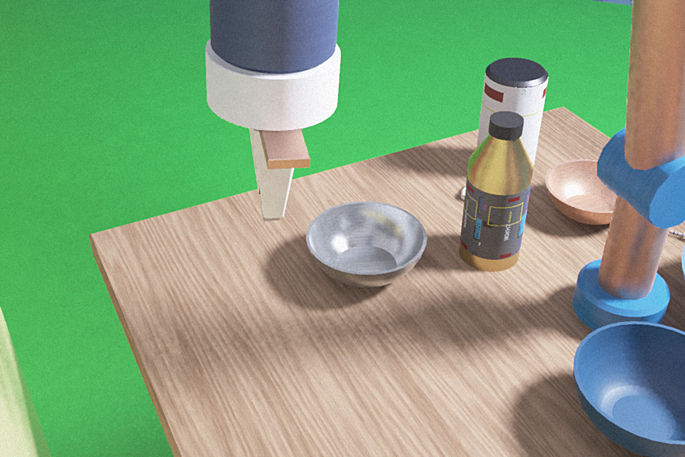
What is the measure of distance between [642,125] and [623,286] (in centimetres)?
15.8

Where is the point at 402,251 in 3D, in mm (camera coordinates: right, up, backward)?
(58, -23, -796)

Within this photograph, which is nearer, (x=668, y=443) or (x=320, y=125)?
(x=668, y=443)

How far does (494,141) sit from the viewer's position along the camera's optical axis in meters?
0.724

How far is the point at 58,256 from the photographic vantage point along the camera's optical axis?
221.4cm

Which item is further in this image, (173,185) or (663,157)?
(173,185)

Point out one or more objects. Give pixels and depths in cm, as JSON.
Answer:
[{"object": "bowl", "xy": [580, 192], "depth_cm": 88.6}]

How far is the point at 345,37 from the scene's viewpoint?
3.359 meters

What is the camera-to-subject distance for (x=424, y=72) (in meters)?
3.101

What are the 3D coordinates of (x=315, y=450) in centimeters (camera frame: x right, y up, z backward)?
(-2.0, -16.9, -61.9)

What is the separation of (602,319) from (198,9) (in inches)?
125.77

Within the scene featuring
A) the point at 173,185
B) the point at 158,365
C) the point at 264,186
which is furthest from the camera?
the point at 173,185

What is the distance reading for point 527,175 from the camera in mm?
731

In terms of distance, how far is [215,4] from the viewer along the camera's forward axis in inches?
16.58

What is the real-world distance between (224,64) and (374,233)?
0.403 m

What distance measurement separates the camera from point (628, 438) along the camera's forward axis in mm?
576

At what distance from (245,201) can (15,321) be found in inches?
53.33

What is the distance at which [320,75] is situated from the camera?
0.436 m
